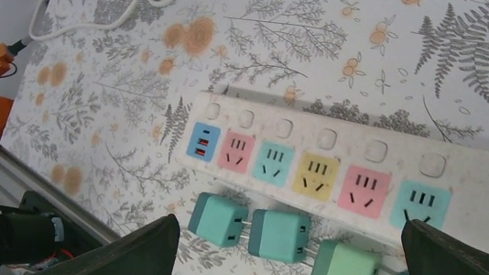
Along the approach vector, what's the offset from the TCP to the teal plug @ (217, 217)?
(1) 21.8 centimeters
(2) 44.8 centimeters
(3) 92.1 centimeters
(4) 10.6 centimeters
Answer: (4) 10.6 centimeters
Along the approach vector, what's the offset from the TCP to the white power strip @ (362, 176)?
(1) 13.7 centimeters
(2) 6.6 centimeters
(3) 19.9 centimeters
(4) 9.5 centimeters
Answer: (4) 9.5 centimeters
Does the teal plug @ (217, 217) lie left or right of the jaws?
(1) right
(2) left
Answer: (2) left
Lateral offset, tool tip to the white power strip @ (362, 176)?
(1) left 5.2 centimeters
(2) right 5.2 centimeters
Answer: (2) right 5.2 centimeters
